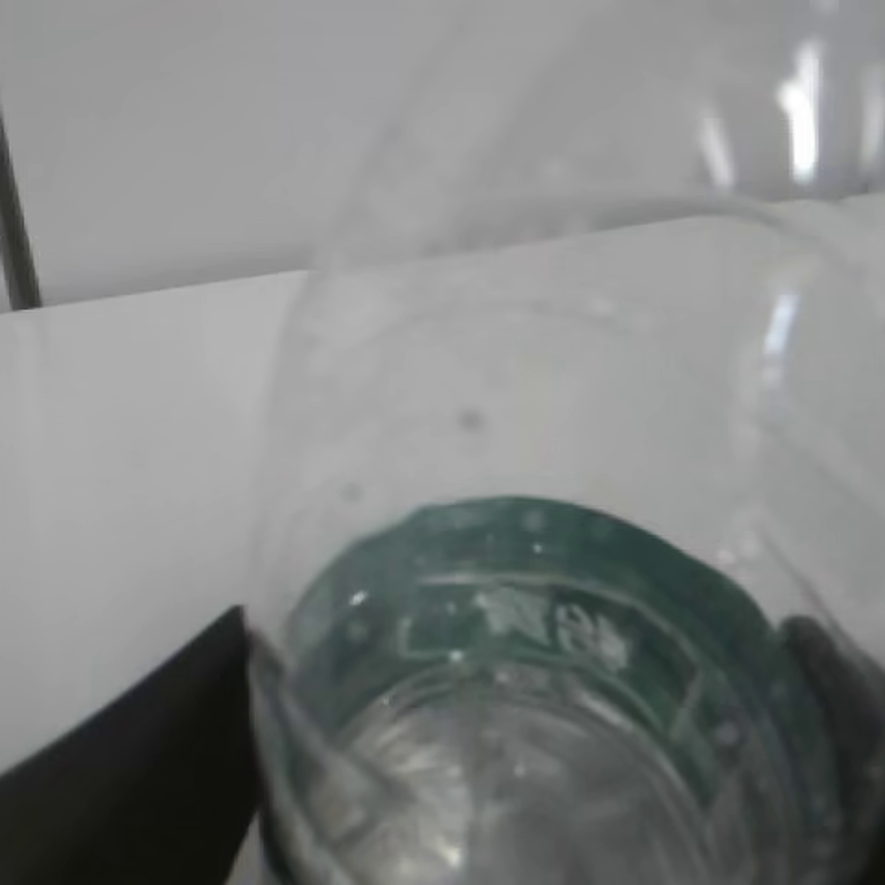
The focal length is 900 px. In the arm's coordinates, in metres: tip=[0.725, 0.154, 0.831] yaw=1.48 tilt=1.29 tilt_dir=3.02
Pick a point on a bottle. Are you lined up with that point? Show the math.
Bottle: at (625, 463)
Spot straight below the gripper: below the picture
Offset right in the picture ~ 0.036 m
Offset up in the picture ~ 0.125 m
Picture right, in the arm's axes = (cos(yaw), sin(yaw)) = (cos(1.48), sin(1.48)) = (0.091, 0.996)
Picture up, in the arm's axes = (-sin(yaw), cos(yaw)) = (-0.996, 0.091)
Move = offset right * picture right + offset up * picture up = 0.036 * (0.091, 0.996) + 0.125 * (-0.996, 0.091) = (-0.121, 0.047) m
New position = tip + move = (0.725, 0.154) + (-0.121, 0.047) = (0.604, 0.201) m
Distance to move = sqrt((-0.121)**2 + 0.047**2) = 0.130 m
Lined up (within 0.02 m)? 0.130 >= 0.02, so no
